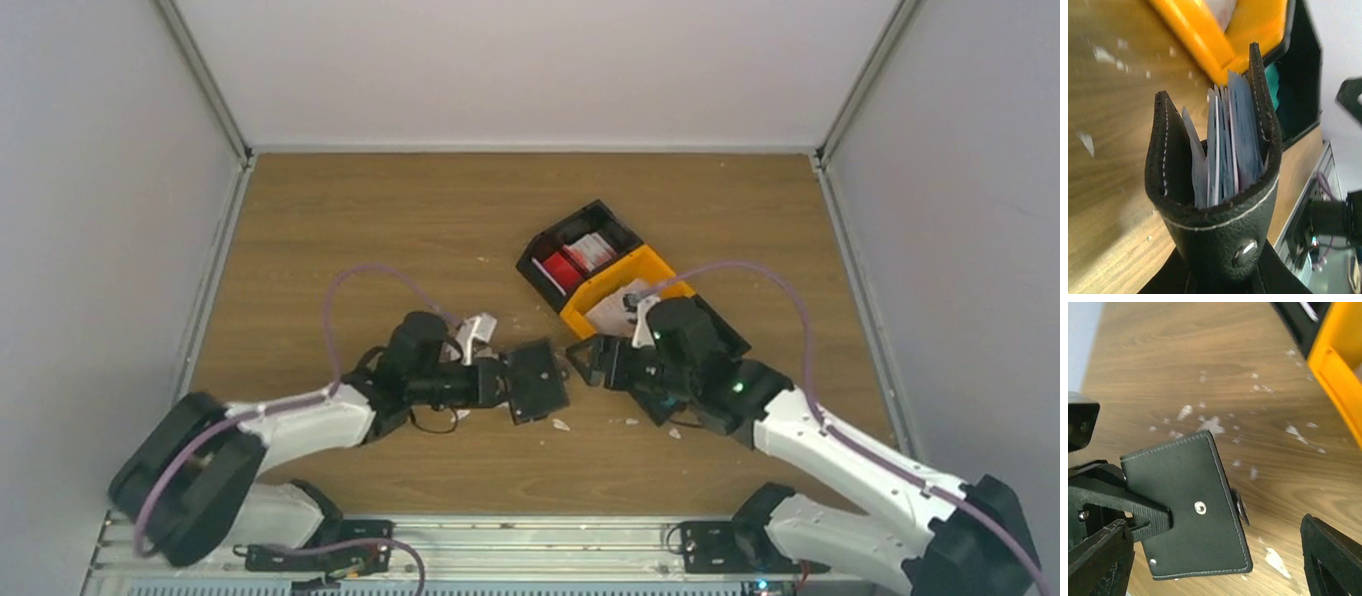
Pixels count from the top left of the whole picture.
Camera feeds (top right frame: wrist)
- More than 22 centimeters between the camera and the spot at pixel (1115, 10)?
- No.
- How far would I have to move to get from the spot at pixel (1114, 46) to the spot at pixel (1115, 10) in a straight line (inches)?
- 1.1 inches.
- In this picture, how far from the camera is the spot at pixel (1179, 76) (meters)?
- 0.213 meters.
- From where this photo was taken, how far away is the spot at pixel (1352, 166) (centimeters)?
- 65.7 centimeters.
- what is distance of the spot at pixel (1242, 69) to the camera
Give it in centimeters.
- 20.5 centimeters.
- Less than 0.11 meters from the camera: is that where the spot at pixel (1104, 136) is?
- No.
